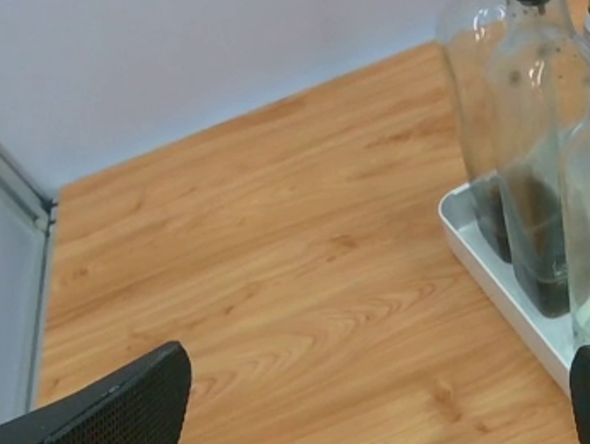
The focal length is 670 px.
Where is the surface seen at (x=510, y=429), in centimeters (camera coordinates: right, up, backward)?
(13.8, -13.3, -40.6)

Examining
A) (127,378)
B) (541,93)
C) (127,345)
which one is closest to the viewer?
(127,378)

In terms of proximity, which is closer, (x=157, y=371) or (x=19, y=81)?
(x=157, y=371)

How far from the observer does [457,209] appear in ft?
1.670

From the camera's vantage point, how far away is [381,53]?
75.5 centimetres

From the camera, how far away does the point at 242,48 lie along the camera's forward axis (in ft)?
2.397

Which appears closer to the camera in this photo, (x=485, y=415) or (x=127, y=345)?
(x=485, y=415)

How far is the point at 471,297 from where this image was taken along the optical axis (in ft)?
1.594

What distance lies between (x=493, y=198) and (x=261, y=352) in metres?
0.216

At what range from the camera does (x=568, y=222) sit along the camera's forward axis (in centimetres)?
31.3

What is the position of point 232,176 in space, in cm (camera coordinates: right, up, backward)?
(-6.1, 4.4, -69.0)

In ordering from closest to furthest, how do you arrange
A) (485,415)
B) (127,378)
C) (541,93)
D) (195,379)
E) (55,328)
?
(127,378) < (541,93) < (485,415) < (195,379) < (55,328)

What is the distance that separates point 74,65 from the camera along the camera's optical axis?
720 millimetres

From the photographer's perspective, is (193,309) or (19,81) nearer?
(193,309)

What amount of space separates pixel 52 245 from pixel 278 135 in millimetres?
259

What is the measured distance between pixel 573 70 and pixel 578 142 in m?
0.051

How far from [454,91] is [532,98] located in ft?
0.293

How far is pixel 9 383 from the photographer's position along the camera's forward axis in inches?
25.43

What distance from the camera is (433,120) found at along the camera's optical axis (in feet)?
2.094

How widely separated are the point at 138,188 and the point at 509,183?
0.453 meters

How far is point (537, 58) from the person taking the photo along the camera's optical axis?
316 millimetres

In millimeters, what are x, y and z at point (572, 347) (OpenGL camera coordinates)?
(185, -84, -422)

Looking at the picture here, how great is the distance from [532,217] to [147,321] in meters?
0.351
